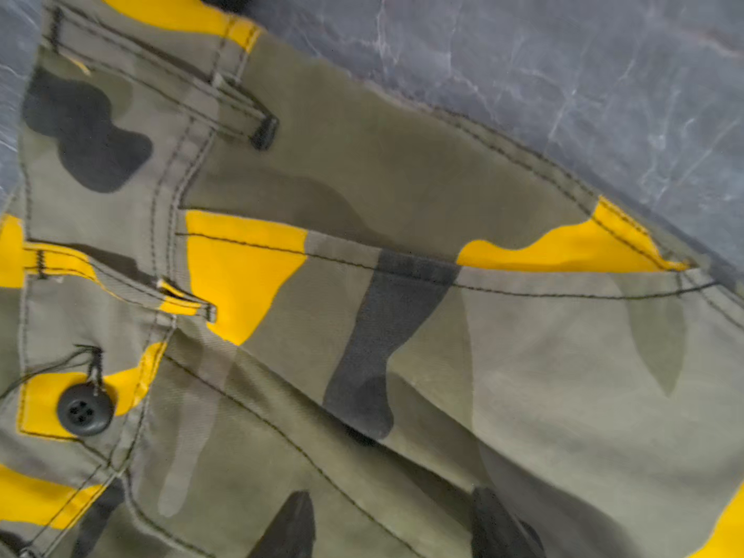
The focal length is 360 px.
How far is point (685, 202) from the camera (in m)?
0.129
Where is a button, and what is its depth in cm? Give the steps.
Pixel: (85, 402)
Edges: (57, 409), (113, 409)
Size in pixels = 113 - 57 = 56 px
True size ≈ 1.9 cm
Depth = focal length * true size / size in pixels = 360 * 1.9 / 56 = 12.2 cm
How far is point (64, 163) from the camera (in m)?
0.112
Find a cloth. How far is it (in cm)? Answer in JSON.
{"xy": [379, 321], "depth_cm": 12.7}
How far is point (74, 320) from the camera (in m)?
0.124
